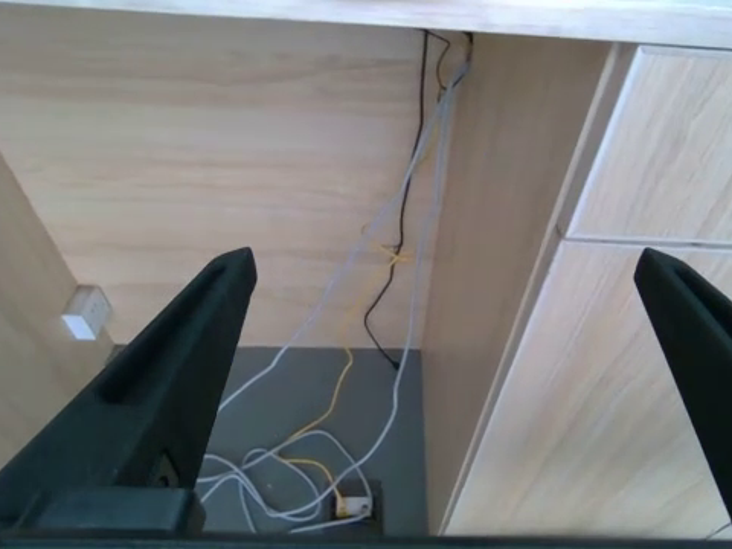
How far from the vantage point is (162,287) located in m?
1.114

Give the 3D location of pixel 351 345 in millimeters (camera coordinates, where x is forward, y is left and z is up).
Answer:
(1214, 29, -169)

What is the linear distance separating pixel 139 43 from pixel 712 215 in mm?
760

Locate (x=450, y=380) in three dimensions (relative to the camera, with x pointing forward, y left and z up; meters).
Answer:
(0.743, -0.125, -0.156)

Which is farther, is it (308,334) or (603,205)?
(308,334)

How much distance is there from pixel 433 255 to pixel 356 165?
0.239m

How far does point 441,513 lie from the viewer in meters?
0.788

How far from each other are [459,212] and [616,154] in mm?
450

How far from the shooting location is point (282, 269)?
1053 millimetres

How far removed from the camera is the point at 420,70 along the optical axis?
0.752 m

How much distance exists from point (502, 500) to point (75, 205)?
0.862 metres

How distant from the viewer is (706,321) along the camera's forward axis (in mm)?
96

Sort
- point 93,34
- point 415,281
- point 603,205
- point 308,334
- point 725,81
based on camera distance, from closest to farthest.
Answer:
point 725,81, point 603,205, point 93,34, point 415,281, point 308,334

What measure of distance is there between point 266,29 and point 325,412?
738 millimetres

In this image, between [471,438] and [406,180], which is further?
[406,180]

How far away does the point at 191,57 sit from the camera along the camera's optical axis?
774 millimetres

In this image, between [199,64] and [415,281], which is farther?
[415,281]

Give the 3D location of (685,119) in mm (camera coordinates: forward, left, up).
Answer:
(241, -155, 75)

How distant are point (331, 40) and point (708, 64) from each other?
60.1cm

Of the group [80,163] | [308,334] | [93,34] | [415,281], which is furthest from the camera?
[308,334]

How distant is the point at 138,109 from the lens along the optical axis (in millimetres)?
835

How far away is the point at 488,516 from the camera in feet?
2.312

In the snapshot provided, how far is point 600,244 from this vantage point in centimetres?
30.4
